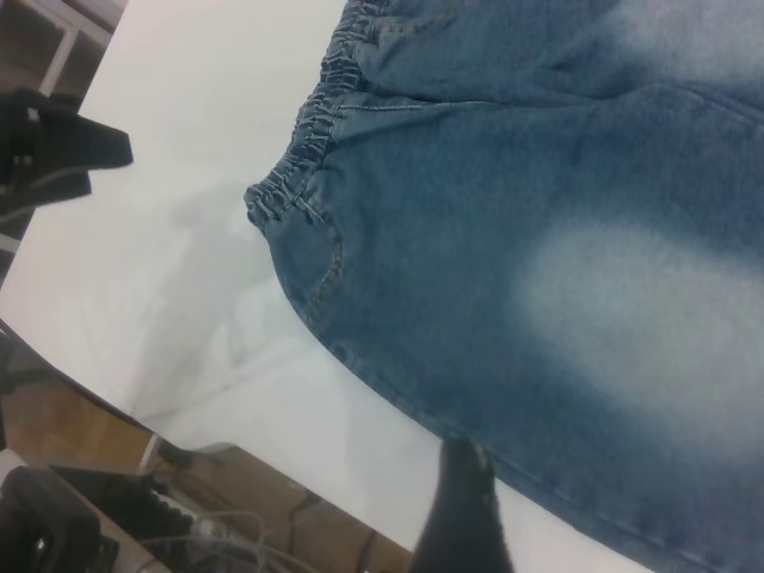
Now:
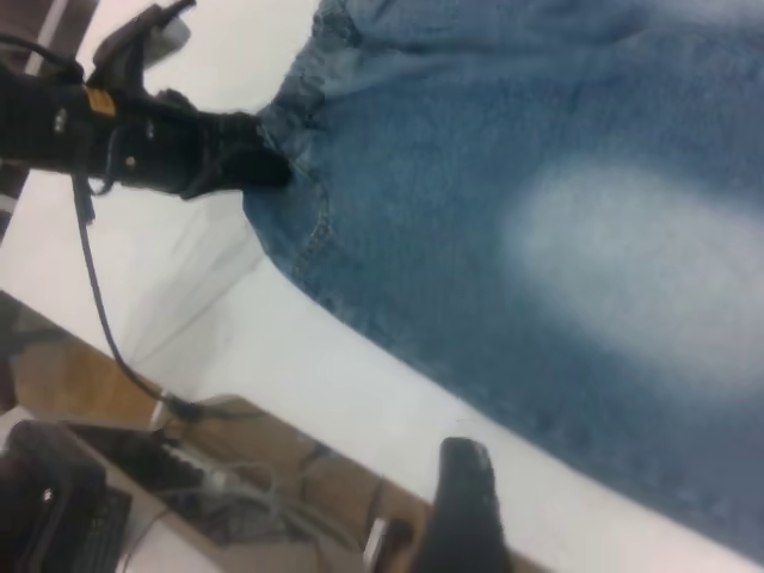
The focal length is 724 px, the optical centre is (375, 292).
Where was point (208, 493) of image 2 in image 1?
[195, 542]
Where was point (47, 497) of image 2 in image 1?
[40, 546]
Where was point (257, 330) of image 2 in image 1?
[257, 377]
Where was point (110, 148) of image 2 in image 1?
moved
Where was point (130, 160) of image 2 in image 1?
moved
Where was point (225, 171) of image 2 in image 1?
moved
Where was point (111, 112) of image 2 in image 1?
moved
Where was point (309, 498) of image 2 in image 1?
[301, 546]
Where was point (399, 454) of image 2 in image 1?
[398, 505]
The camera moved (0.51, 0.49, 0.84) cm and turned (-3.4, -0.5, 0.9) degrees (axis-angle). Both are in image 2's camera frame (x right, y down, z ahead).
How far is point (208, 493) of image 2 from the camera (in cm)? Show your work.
Same point in image 1: (195, 542)
Lens distortion: small
Without the rotation = (195, 542) rotated by (3.4, 0.5, -0.9) degrees = (208, 497)
Parallax in y = 497 − 493 = 4 px, too small to triangulate
Depth by eye ≈ 160.0 cm
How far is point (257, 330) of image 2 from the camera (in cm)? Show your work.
Same point in image 1: (257, 377)
Lens distortion: small
Without the rotation = (257, 377) rotated by (3.4, 0.5, -0.9) degrees = (265, 335)
Parallax in x = 265 − 257 = 8 px, too small to triangulate
Depth by eye ≈ 55.4 cm
